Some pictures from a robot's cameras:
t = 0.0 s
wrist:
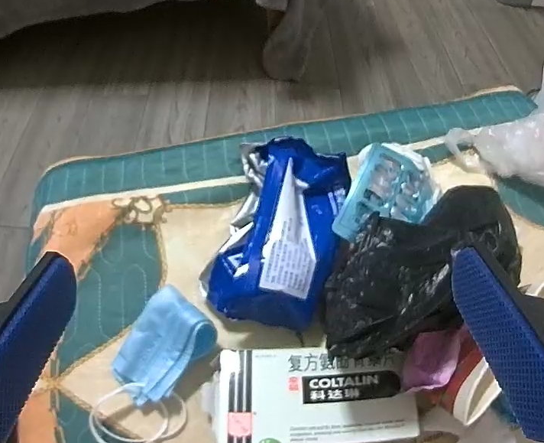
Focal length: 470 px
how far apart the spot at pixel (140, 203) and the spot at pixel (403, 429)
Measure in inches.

approximately 10.7 inches

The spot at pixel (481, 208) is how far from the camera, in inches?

approximately 11.1 inches

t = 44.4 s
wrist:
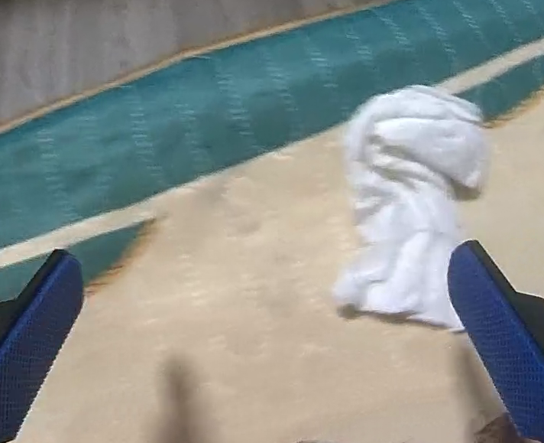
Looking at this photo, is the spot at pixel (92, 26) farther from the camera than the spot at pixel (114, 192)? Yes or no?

yes

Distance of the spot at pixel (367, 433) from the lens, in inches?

approximately 6.0 inches

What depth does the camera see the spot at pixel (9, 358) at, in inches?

approximately 3.0 inches

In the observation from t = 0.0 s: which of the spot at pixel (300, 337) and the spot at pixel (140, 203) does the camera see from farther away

the spot at pixel (140, 203)

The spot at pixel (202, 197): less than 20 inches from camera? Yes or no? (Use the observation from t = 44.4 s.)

yes

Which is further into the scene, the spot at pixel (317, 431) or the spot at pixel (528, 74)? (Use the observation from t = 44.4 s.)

the spot at pixel (528, 74)

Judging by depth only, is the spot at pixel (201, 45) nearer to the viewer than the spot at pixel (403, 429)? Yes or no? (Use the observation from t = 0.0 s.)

no

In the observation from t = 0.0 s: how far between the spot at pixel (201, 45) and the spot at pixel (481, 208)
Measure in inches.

approximately 30.3 inches

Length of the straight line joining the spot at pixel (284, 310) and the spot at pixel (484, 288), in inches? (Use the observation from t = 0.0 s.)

approximately 8.9 inches

